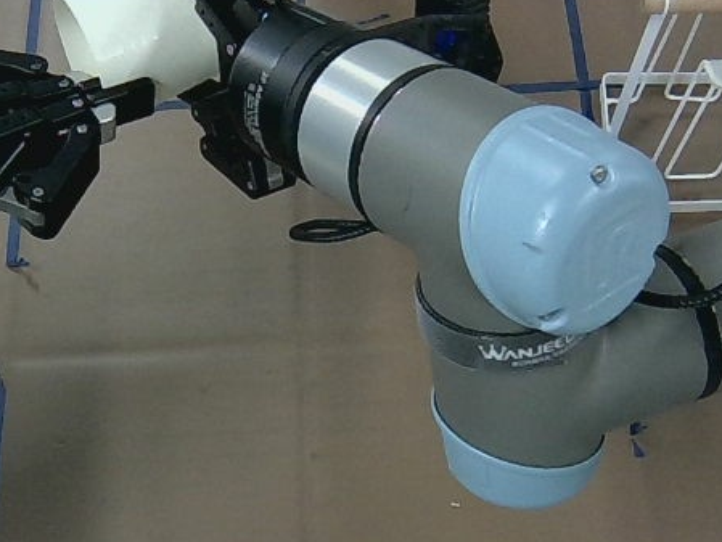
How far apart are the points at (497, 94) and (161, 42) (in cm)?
21.8
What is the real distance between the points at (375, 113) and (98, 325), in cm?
48.9
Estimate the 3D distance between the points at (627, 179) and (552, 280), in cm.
4.4
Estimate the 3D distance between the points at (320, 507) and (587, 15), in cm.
51.1
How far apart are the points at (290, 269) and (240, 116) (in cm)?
38.3
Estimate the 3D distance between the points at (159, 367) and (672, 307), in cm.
47.8
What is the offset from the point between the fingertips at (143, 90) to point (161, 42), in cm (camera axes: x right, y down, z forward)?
1.1, -2.3, -1.0
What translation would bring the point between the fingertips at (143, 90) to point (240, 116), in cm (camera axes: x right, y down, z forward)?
5.4, 2.8, -6.6
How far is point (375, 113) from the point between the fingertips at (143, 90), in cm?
18.5
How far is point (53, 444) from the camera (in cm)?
86.4
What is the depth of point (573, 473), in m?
0.504
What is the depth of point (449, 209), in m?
0.420
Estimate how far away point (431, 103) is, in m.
0.441
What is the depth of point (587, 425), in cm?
49.1
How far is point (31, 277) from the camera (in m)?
0.924
